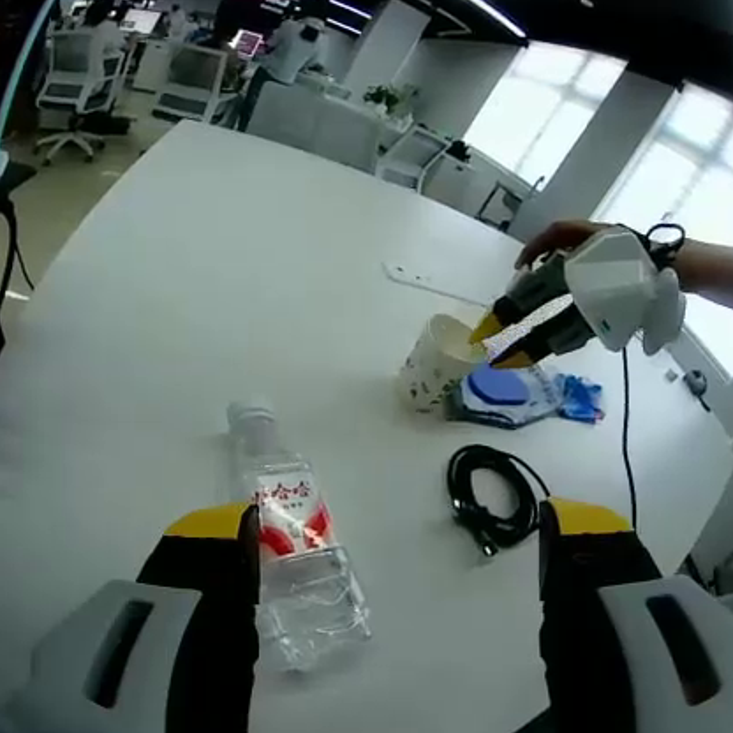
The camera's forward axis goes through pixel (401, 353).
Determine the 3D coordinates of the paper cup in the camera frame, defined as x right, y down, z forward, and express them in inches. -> 1.5, 0.5, 12.7
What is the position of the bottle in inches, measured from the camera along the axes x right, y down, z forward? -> -1.8, 5.7, 6.1
